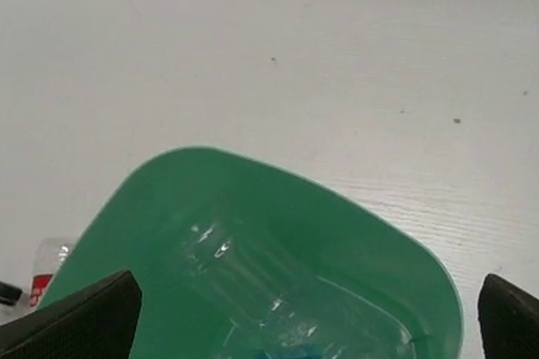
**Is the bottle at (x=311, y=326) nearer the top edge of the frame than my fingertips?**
No

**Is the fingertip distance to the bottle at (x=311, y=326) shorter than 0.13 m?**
No

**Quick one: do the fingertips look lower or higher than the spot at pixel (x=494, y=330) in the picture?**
Higher

